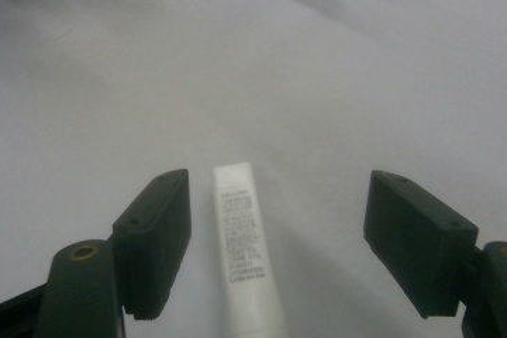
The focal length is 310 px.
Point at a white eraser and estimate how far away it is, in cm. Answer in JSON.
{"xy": [247, 247], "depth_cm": 12.0}
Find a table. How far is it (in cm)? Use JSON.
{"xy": [376, 85], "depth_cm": 18.7}
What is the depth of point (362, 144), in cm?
16.7
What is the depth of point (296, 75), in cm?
19.5
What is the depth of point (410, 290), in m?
0.078
